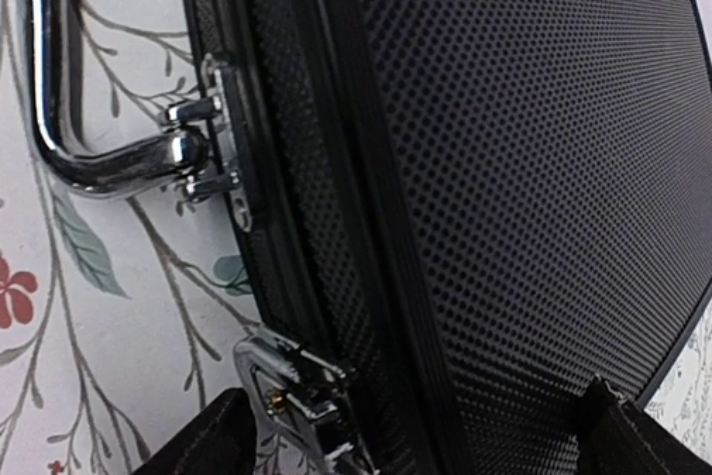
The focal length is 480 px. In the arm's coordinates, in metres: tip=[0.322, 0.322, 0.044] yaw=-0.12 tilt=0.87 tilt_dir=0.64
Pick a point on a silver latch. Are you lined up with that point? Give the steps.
Silver latch: pixel (296, 389)
Where the gripper would land, going straight down: (416, 413)
Error right in the picture: about -0.027 m
Error up in the picture: about 0.012 m
Picture right, in the arm's axes = (cos(yaw), sin(yaw)) = (cos(-0.12), sin(-0.12)) = (0.993, -0.120)
Picture up, in the arm's axes = (-sin(yaw), cos(yaw)) = (0.120, 0.993)
Move = error right * picture right + error up * picture up = -0.027 * (0.993, -0.120) + 0.012 * (0.120, 0.993) = (-0.025, 0.015) m
New position = tip + move = (0.322, 0.322) + (-0.025, 0.015) = (0.297, 0.337) m
Distance to move = sqrt((-0.025)^2 + 0.015^2) = 0.029 m
Lined up (within 0.02 m)? 0.029 >= 0.02, so no
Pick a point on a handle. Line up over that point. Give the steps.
Handle: pixel (136, 167)
Where the gripper would land, going straight down: (416, 413)
Error right in the picture: about -0.052 m
Error up in the picture: about 0.052 m
Picture right, in the arm's axes = (cos(yaw), sin(yaw)) = (cos(-0.12), sin(-0.12)) = (0.993, -0.120)
Picture up, in the arm's axes = (-sin(yaw), cos(yaw)) = (0.120, 0.993)
Move = error right * picture right + error up * picture up = -0.052 * (0.993, -0.120) + 0.052 * (0.120, 0.993) = (-0.045, 0.058) m
New position = tip + move = (0.322, 0.322) + (-0.045, 0.058) = (0.277, 0.380) m
Distance to move = sqrt((-0.045)^2 + 0.058^2) = 0.073 m
Lined up before moving (within 0.02 m)? 0.073 >= 0.02, so no
